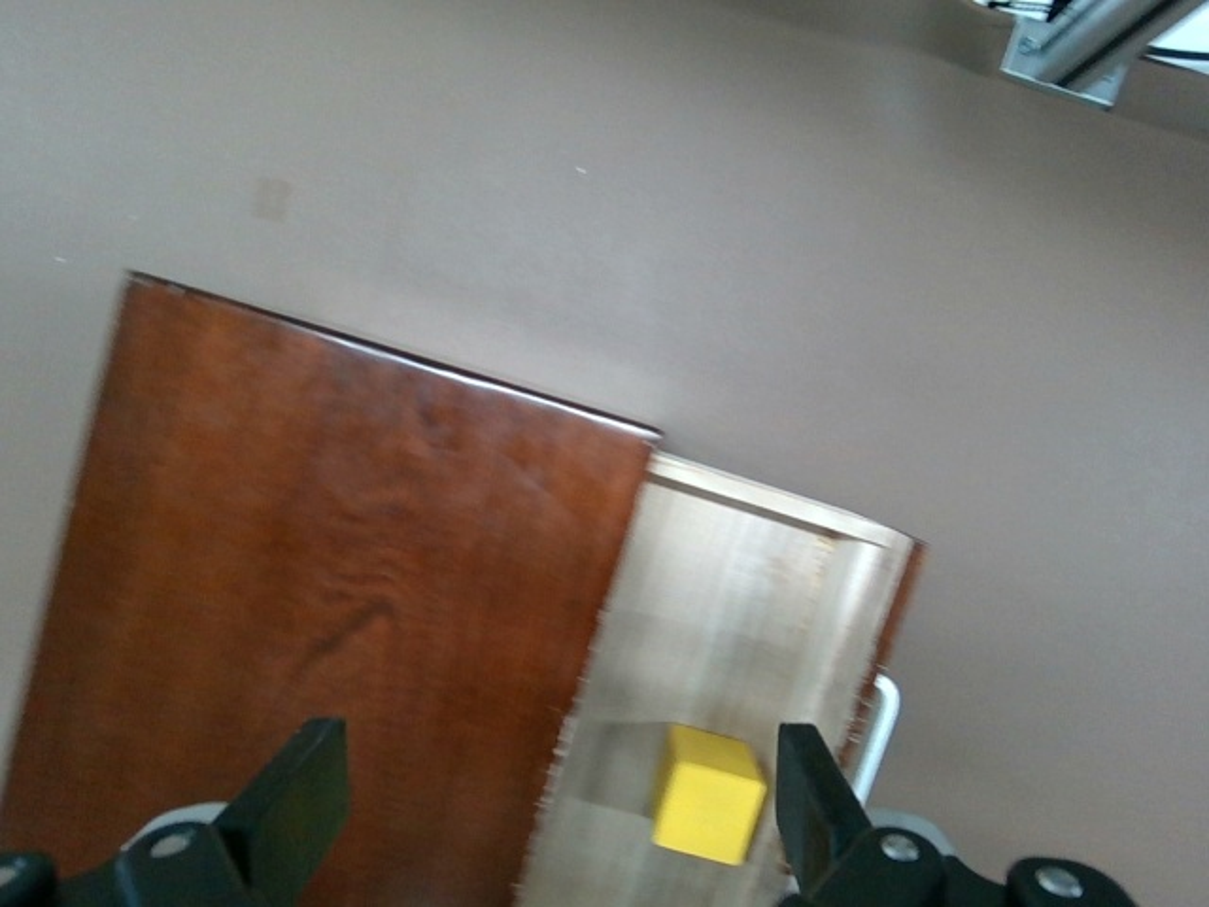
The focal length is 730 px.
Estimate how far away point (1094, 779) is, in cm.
54.8
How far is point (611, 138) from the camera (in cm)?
52.4
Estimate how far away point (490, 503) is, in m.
0.34
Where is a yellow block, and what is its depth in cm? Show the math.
Position in the image: (711, 788)
Endpoints: (692, 855), (724, 738)
Apparent size = sqrt((724 - 692)^2 + (855 - 738)^2) = 121 px
True size: about 6.3 cm
Distance from the camera = focal length * true size / apparent size = 730 * 6.3 / 121 = 38.0 cm
